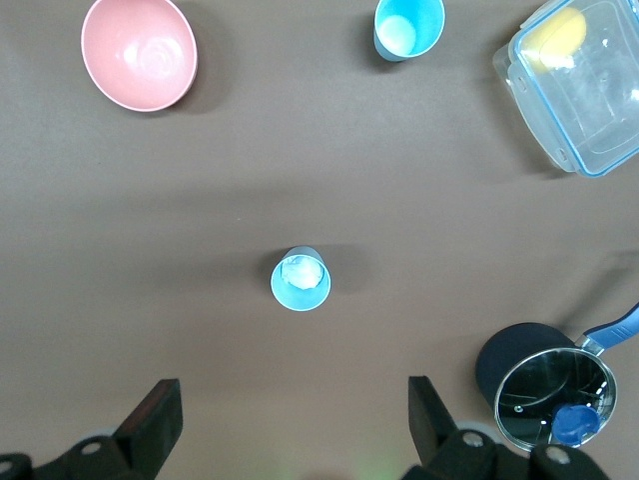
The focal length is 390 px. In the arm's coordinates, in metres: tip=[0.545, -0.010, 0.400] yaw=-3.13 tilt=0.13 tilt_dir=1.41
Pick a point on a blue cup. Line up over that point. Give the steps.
Blue cup: at (301, 279)
Going straight down, the gripper lands at: (317, 214)
Error right in the image: about -0.025 m
Error up in the image: about -0.091 m
Image right, in the arm's axes = (cos(yaw), sin(yaw)) = (cos(-3.13), sin(-3.13)) = (-1.000, -0.012)
Image up, in the arm's axes = (-sin(yaw), cos(yaw)) = (0.012, -1.000)
Move = error right * image right + error up * image up = -0.025 * (-1.000, -0.012) + (-0.091) * (0.012, -1.000) = (0.024, 0.091) m
Goal = tip + move = (0.545, -0.010) + (0.024, 0.091) = (0.569, 0.081) m
Distance to move = sqrt(0.024^2 + 0.091^2) = 0.094 m
Already lined up (within 0.02 m)? 0.094 >= 0.02, so no
